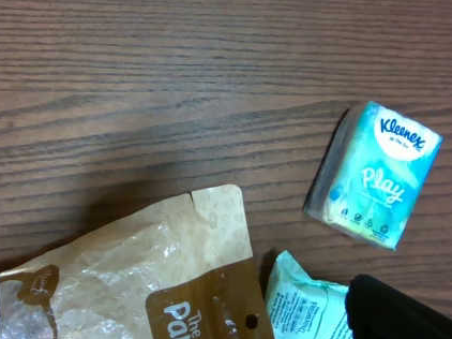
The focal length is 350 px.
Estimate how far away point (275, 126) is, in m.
0.220
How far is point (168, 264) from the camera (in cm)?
17.8
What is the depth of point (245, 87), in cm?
21.9
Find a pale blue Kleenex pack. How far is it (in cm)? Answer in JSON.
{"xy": [374, 176], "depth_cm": 19.5}
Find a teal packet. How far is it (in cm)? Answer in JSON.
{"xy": [307, 310], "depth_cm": 19.1}
